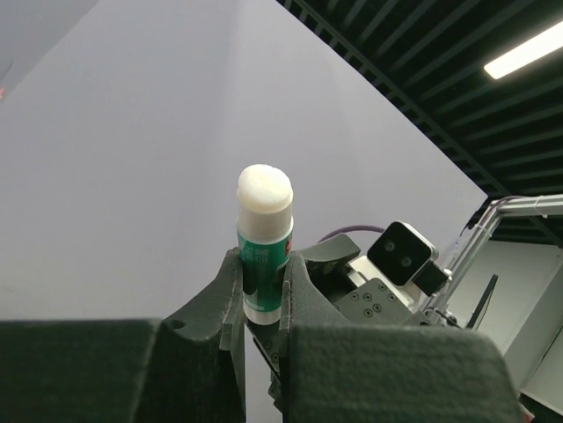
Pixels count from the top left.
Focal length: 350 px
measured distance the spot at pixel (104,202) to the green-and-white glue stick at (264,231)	0.73 meters.
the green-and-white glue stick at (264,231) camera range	0.11 meters.
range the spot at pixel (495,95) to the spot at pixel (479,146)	0.56 meters.
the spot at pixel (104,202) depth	0.74 meters.
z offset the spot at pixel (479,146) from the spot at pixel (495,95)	0.48 meters.
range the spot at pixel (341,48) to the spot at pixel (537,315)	2.65 meters.
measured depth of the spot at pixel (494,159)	2.67 meters.
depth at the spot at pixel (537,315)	2.77 meters.
